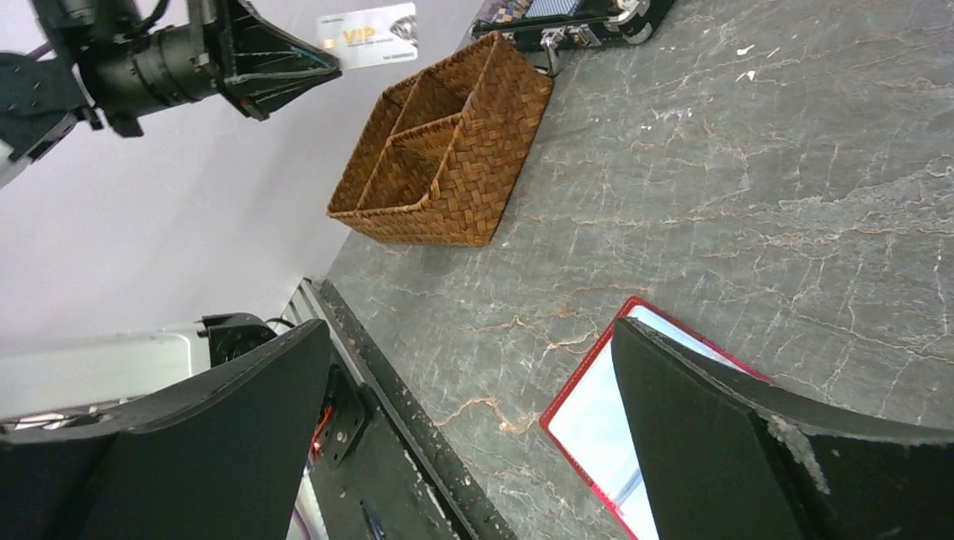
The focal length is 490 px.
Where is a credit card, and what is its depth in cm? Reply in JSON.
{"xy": [369, 36], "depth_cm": 39.6}
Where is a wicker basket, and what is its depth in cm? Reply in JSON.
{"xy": [448, 158], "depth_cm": 41.4}
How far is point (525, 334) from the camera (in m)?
0.367
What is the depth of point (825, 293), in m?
0.228
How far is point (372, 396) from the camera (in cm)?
48.6
